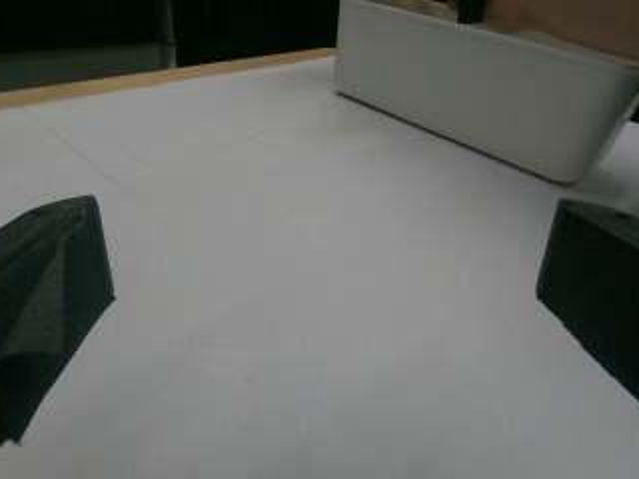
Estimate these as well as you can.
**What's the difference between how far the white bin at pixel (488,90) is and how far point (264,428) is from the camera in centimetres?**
19.9 centimeters

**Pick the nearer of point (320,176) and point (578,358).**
point (578,358)

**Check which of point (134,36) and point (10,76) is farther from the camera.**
point (134,36)

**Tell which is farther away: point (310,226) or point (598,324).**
point (310,226)

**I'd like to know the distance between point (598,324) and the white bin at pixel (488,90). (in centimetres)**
32.2 centimeters

